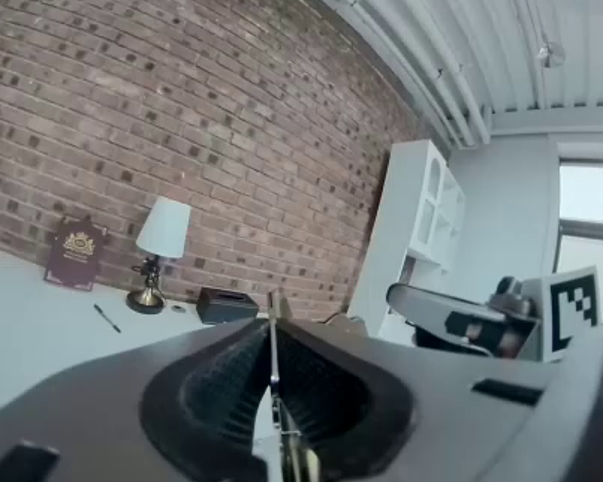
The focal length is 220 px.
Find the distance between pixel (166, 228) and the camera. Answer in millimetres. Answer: 600 mm
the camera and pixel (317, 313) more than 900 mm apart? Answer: yep
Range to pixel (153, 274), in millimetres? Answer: 650 mm
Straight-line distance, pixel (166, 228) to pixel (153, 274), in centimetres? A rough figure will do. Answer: 18 cm
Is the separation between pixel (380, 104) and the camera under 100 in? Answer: yep
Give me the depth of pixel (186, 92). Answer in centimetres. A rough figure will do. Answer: 66 cm
